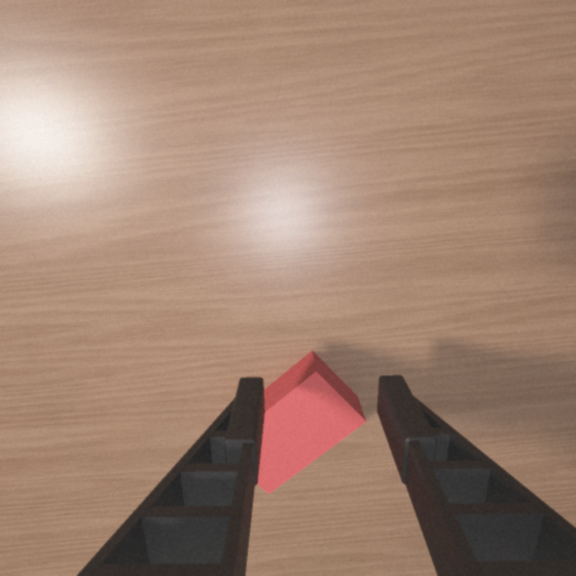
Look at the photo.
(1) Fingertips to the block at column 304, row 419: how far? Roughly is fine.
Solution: 4 centimetres.
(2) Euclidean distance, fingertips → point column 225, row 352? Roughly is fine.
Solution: 6 centimetres.
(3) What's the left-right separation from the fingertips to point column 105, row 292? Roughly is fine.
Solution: 10 centimetres to the left.
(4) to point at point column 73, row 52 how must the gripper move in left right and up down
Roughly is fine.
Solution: 10 centimetres to the left, 12 centimetres up.
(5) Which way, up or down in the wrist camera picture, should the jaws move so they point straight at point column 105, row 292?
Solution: Up.
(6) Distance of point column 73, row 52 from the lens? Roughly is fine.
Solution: 15 centimetres.
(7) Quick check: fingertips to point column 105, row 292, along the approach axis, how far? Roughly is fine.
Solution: 5 centimetres.
